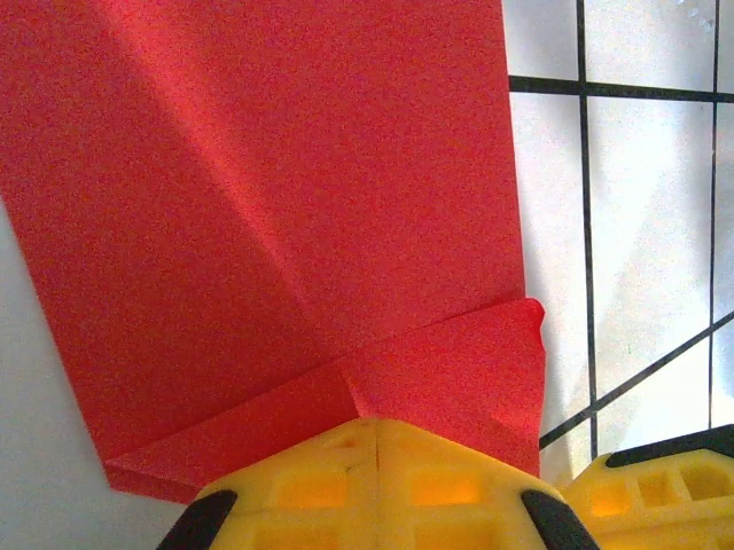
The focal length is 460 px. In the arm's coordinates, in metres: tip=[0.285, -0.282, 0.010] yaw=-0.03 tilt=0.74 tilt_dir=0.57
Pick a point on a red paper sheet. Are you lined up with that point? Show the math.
Red paper sheet: at (258, 189)
Where the gripper would land if lowered vertically: (371, 442)
Offset right in the image ≈ -0.024 m
Offset up in the image ≈ 0.050 m
Image right, in the arm's axes = (cos(yaw), sin(yaw)) = (cos(-0.03), sin(-0.03)) = (1.000, -0.030)
Image up, in the arm's axes = (-sin(yaw), cos(yaw)) = (0.030, 1.000)
Move = offset right × image right + offset up × image up = -0.024 × (1.000, -0.030) + 0.050 × (0.030, 1.000) = (-0.022, 0.051) m
Target = tip + move = (0.285, -0.282) + (-0.022, 0.051) = (0.263, -0.231) m
Length of the move = √((-0.022)² + 0.051²) = 0.056 m
Lined up (within 0.02 m)? 0.056 ≥ 0.02, so no
